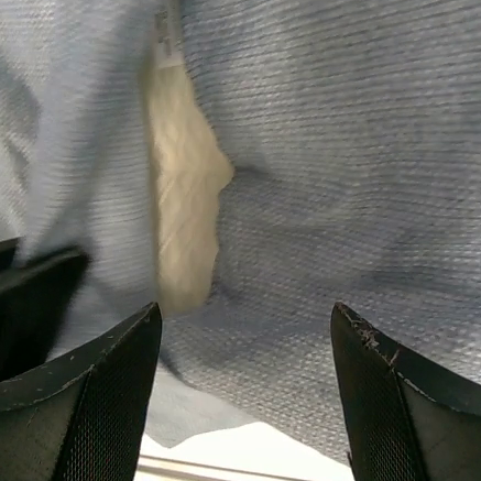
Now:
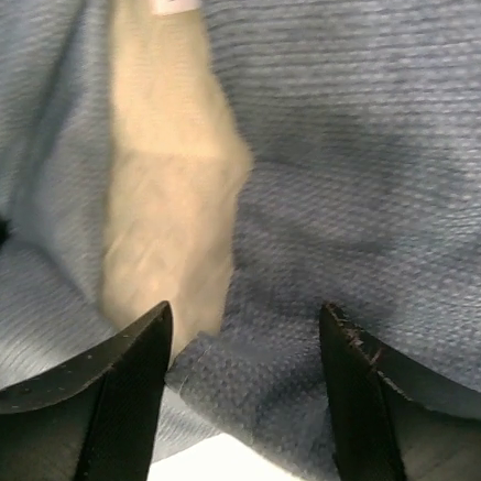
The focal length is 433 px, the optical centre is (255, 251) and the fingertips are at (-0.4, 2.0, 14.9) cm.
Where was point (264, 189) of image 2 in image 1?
[236, 189]
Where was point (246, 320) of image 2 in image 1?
[224, 290]
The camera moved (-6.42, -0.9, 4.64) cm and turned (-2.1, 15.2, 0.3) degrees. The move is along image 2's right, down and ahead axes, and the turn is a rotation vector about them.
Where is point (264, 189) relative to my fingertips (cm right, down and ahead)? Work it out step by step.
Match in image 1: (236, 189)
Lens distortion: small
With the camera's turn undone = (236, 189) rotated by (2.1, -15.2, -0.3) degrees = (116, 170)
Disparity in x = 116 - 264 = -148 px
Pixels from centre = 116 - 255 = -139 px
Depth = (focal length * move right - pixels from centre * move ahead) / disparity = (433 * (-6.42) - (-139) * 4.64) / (-148) = (-2779.86 - (-644.96)) / (-148) = -2134.9 / (-148) = 14.4 cm
Right of the camera = (x - centre x) * depth / focal length = (264 - 255) * 14.4 / 433 = 0.3 cm
Down from the camera = (y - centre y) * depth / focal length = (189 - 251) * 14.4 / 433 = -2.1 cm
From the fingertips = (right, down, depth) - fingertips = (0.3, -2.1, 14.4) - (-0.4, 2.0, 14.9) = (0.7, -4.1, -0.5) cm
Between the fingers? no
